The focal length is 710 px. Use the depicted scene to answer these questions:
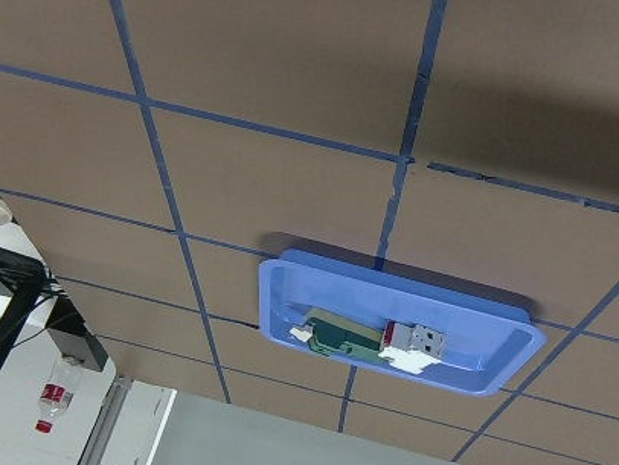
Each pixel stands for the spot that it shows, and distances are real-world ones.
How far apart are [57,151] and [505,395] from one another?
69.7 cm

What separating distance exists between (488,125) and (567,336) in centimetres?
37.1

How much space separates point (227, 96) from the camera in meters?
0.61

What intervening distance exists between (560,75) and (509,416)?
2.423 feet

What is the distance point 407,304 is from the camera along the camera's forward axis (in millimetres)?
852

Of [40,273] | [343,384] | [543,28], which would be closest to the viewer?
[543,28]

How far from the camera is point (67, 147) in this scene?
2.444 feet

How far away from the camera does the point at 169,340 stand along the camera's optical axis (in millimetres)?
1207

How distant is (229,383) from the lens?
1332 millimetres

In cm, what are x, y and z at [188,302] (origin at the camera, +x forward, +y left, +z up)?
(103.1, 17.6, -10.2)

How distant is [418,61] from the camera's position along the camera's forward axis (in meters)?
0.52

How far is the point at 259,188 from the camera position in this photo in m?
0.72

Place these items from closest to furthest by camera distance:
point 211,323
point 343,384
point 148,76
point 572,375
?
point 148,76, point 572,375, point 211,323, point 343,384

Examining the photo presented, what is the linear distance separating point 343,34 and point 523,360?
0.49 metres

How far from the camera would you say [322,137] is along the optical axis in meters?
0.62

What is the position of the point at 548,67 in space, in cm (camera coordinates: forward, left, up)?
(49.2, -16.4, 11.3)

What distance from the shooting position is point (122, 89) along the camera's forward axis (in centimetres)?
64.0

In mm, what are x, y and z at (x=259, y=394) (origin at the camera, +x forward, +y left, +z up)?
(1342, 95, -309)

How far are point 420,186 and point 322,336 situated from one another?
34.1cm

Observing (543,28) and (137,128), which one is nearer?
(543,28)

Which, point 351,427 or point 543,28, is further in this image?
point 351,427

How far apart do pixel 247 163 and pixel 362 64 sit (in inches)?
7.44
